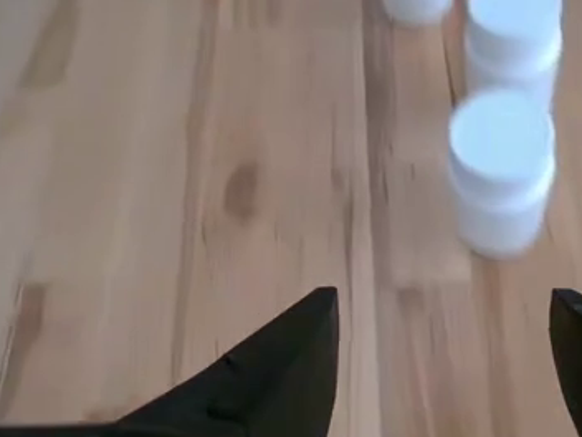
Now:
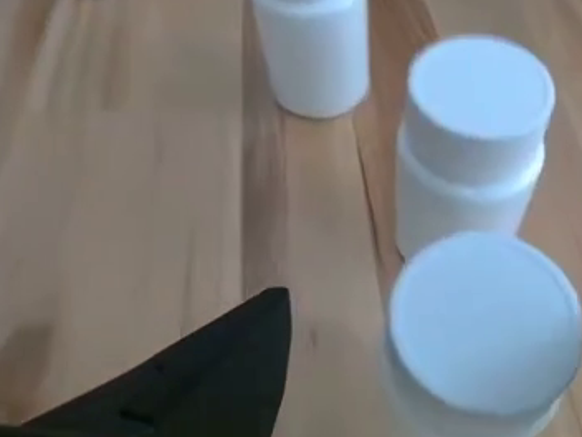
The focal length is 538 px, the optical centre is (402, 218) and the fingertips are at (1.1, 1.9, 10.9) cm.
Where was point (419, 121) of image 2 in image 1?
[475, 29]
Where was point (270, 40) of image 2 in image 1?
out of view
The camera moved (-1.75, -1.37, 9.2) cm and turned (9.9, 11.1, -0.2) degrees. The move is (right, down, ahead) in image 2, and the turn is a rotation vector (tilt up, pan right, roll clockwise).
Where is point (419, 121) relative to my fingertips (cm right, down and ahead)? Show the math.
Match in image 1: (475, 29)
Lens distortion: small
Without the rotation = (475, 29) rotated by (-9.9, -11.1, 0.2) degrees = (370, 130)
Disparity in x = 370 − 419 = -49 px
Pixels from centre = 370 − 402 = -32 px
Depth = (focal length × move right − pixels from centre × move ahead) ÷ disparity = (538 × (-1.75) − (-32) × 9.2) ÷ (-49) = (-941.5 − (-294.4)) ÷ (-49) = -647.1 ÷ (-49) = 13.2 cm
Right of the camera = (x − centre x) × depth ÷ focal length = (419 − 402) × 13.2 ÷ 538 = 0.4 cm
Down from the camera = (y − centre y) × depth ÷ focal length = (121 − 218) × 13.2 ÷ 538 = -2.4 cm
Offset = (right, down, depth) − fingertips = (0.4, -2.4, 13.2) − (1.1, 1.9, 10.9) = (-0.7, -4.3, 2.3) cm
Between the fingers? no
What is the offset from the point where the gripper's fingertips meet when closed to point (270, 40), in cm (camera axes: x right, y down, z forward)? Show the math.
Match in image 1: out of view, so can't triangulate
Depth by eye ≈ 19.0 cm
Right of the camera = (x − centre x) × depth ÷ focal length = (270 − 402) × 19.0 ÷ 538 = -4.7 cm
Down from the camera = (y − centre y) × depth ÷ focal length = (40 − 218) × 19.0 ÷ 538 = -6.3 cm
Offset = (right, down, depth) − fingertips = (-4.7, -6.3, 19.0) − (1.1, 1.9, 10.9) = (-5.8, -8.2, 8.1) cm
Between the fingers? no
